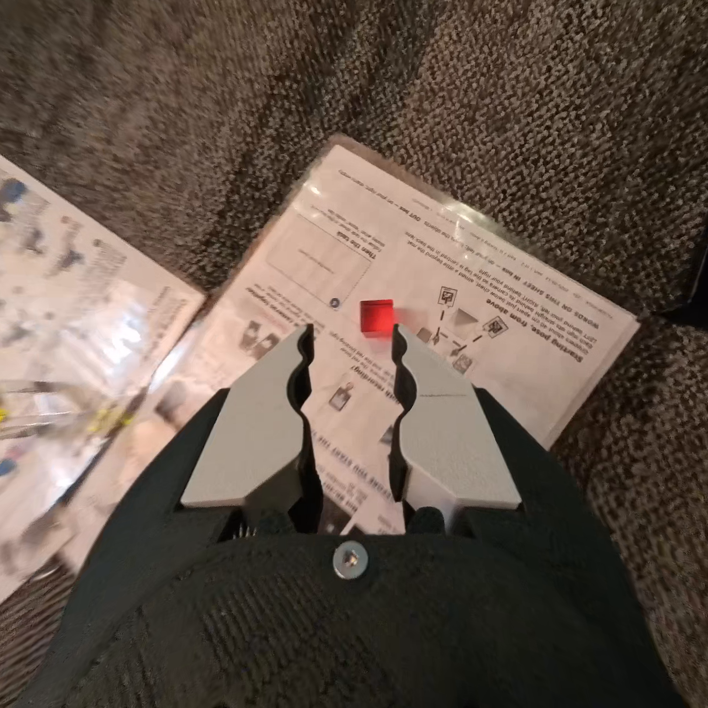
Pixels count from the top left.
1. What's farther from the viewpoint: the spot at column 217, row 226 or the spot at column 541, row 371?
spot at column 217, row 226
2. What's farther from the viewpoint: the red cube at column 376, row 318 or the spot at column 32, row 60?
spot at column 32, row 60
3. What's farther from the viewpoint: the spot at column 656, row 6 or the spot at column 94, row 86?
spot at column 94, row 86
